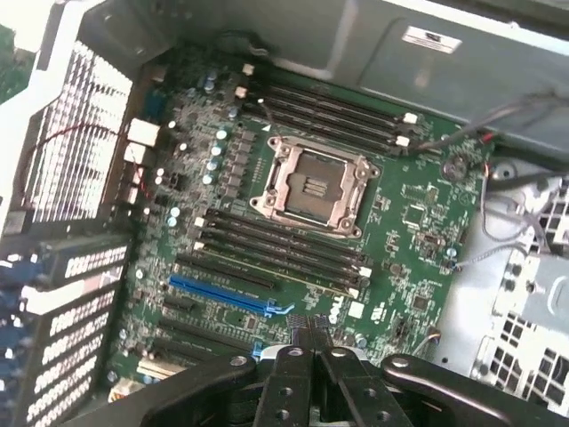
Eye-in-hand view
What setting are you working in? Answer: Inside an open computer case
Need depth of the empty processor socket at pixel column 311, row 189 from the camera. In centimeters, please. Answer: The empty processor socket at pixel column 311, row 189 sits about 31.4 cm away.
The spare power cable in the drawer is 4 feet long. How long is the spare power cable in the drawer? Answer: The spare power cable in the drawer is 4 feet long.
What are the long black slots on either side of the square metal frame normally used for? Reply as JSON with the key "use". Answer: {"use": "holding memory modules"}
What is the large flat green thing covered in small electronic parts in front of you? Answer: It is a computer motherboard.
